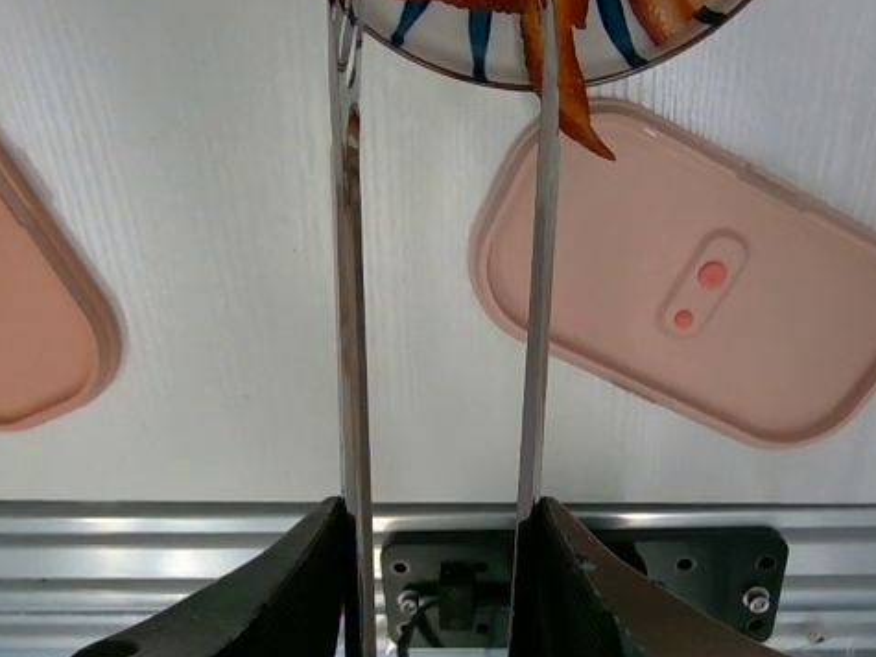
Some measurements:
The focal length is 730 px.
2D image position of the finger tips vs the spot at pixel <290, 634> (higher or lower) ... higher
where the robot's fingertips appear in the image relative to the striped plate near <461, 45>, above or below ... below
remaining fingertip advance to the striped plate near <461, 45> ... 7.1 inches
